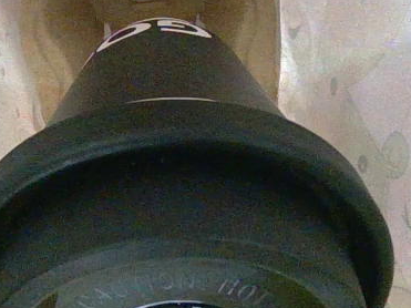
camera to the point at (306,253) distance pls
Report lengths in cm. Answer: Roughly 6.6 centimeters from the viewpoint.
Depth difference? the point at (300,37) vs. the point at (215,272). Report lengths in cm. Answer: Close to 10.6 centimeters.
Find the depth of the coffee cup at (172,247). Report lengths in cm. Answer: 5.9 centimeters from the camera.
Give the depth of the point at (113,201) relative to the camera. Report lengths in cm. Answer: Roughly 6.5 centimeters from the viewpoint.
